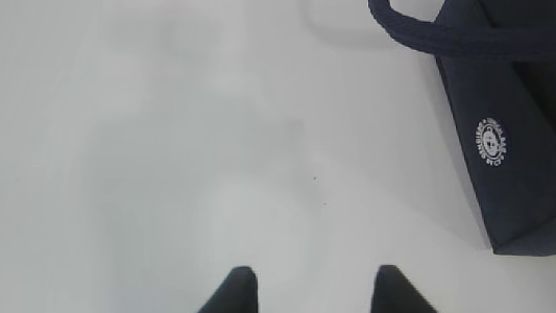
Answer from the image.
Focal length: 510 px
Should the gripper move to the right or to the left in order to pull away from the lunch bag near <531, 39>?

left

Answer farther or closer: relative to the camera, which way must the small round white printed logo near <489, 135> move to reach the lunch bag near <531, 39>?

closer

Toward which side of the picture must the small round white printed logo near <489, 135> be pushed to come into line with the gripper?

left

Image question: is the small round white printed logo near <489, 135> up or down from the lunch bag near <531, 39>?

down

